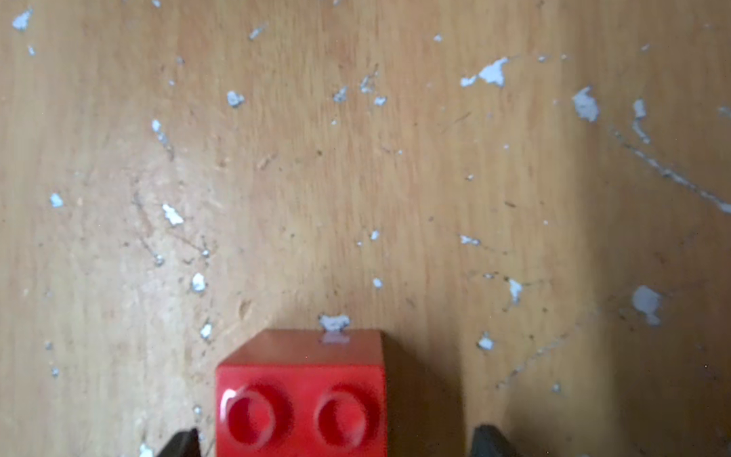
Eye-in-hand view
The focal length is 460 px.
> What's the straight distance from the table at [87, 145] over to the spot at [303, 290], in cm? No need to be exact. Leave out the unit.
7
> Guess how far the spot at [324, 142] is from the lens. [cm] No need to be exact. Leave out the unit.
12
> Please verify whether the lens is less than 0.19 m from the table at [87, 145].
yes
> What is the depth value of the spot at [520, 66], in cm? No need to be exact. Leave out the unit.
12
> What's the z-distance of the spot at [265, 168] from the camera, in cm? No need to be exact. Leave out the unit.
12
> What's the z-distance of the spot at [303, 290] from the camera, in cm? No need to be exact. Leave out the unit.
12
